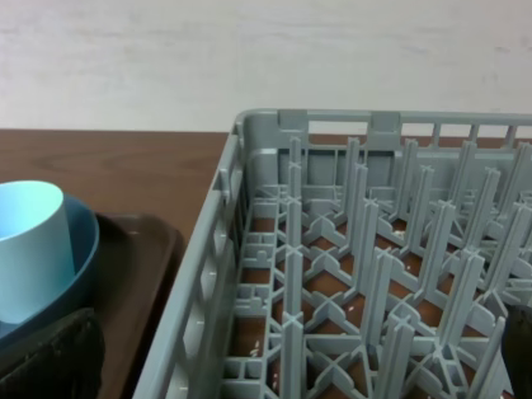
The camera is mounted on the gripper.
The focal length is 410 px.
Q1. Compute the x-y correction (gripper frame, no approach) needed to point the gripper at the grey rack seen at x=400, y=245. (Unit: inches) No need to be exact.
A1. right by 4 in, down by 5 in

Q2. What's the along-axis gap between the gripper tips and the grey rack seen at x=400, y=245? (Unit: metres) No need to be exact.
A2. roughly 0.26 m

